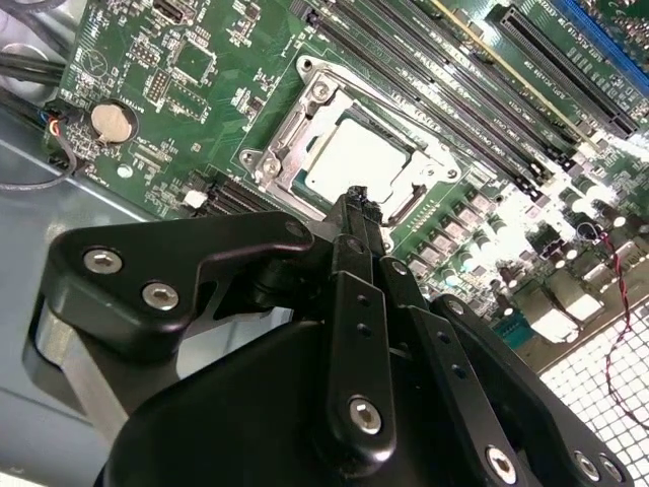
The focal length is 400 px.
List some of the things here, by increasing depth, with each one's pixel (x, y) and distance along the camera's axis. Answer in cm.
- red wire: [619, 401], 19.7 cm
- black cable: [31, 22], 19.7 cm
- green motherboard: [179, 109], 20.2 cm
- black cable: [72, 162], 20.3 cm
- black cable: [21, 74], 20.4 cm
- black cable: [48, 67], 20.4 cm
- black cable: [29, 122], 22.2 cm

